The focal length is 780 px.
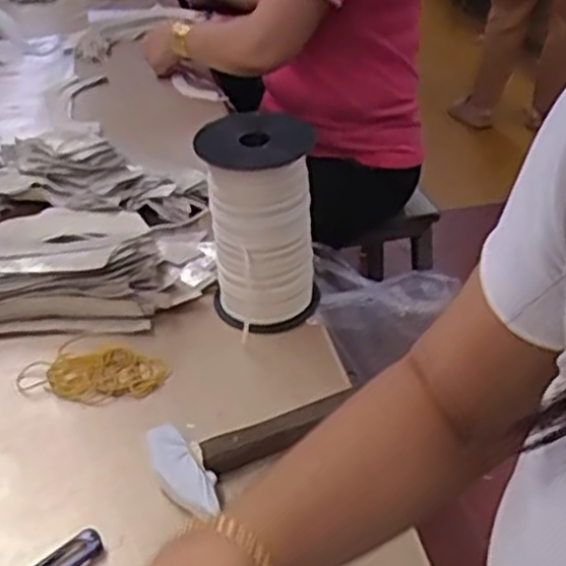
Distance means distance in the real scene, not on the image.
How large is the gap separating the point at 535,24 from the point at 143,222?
7.438 ft

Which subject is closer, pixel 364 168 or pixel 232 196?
pixel 232 196

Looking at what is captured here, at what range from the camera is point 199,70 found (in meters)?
1.281

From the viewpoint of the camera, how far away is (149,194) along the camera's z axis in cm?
84.7

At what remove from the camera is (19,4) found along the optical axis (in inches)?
63.38

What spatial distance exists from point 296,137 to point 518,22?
91.31 inches

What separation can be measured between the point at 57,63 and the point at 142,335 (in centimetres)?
80.9

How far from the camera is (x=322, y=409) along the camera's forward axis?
59.1 centimetres

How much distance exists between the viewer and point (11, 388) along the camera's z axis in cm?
63.9

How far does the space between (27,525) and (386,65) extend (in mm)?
881

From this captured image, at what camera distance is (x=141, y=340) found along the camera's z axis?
2.248ft

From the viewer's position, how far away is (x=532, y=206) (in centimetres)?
32.2

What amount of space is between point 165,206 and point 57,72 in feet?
1.893

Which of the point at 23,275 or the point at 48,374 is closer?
the point at 48,374

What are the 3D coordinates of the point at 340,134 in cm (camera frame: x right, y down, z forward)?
(8.7, -22.3, 119.5)

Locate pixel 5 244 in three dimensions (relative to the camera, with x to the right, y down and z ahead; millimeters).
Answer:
(-265, -37, 750)

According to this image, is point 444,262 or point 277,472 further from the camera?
point 444,262

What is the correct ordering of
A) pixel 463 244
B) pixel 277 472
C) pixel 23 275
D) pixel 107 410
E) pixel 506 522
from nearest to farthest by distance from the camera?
pixel 506 522 → pixel 277 472 → pixel 107 410 → pixel 23 275 → pixel 463 244

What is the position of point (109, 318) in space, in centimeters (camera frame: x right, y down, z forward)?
(-15.5, 3.2, 69.8)

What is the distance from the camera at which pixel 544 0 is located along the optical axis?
2.656 meters

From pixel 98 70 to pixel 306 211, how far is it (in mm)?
770

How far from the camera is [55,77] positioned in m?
1.293

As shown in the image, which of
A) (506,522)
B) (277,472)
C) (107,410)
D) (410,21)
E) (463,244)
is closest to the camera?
(506,522)
